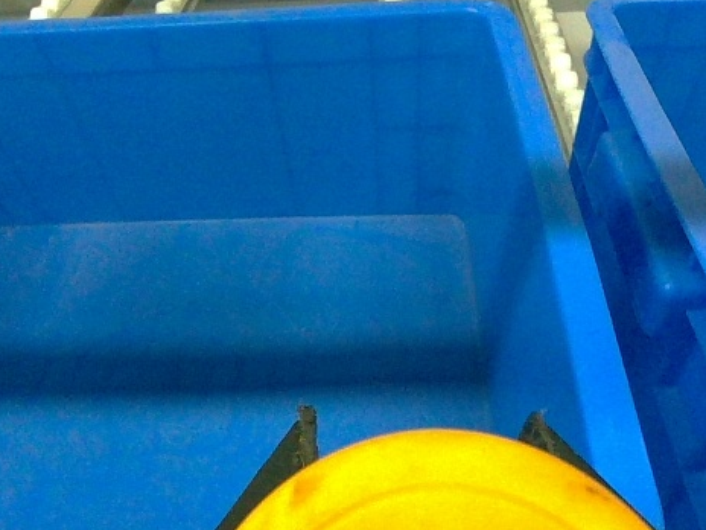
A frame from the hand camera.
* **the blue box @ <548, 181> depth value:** 0.252 meters.
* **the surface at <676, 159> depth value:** 0.253 meters.
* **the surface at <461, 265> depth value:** 0.432 meters.
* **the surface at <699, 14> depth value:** 0.353 meters.
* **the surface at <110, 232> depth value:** 0.477 meters.
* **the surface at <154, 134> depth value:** 0.421 meters.
